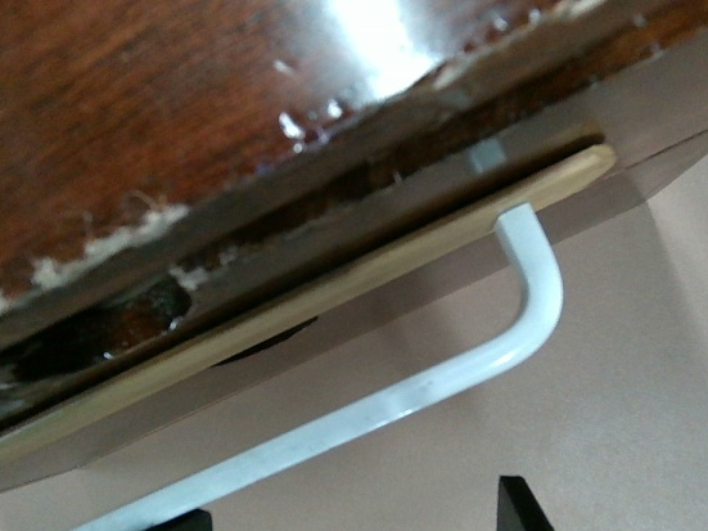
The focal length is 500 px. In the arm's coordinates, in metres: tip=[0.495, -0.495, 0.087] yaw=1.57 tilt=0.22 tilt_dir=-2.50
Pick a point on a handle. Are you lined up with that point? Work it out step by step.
Handle: pixel (526, 244)
Where the gripper would land: (389, 449)
Gap right in the image ≈ 0.051 m
Gap up in the image ≈ 0.070 m
Image right, in the arm's axes = (cos(yaw), sin(yaw)) = (cos(1.57), sin(1.57)) = (0.001, 1.000)
Image up, in the arm's axes = (-sin(yaw), cos(yaw)) = (-1.000, 0.001)
Move = gap right × image right + gap up × image up = 0.051 × (0.001, 1.000) + 0.070 × (-1.000, 0.001) = (-0.070, 0.051) m
Goal = tip + move = (0.495, -0.495) + (-0.070, 0.051) = (0.425, -0.444) m
Distance to move = √((-0.070)² + 0.051²) = 0.087 m
Lined up (within 0.02 m)? 0.087 ≥ 0.02, so no
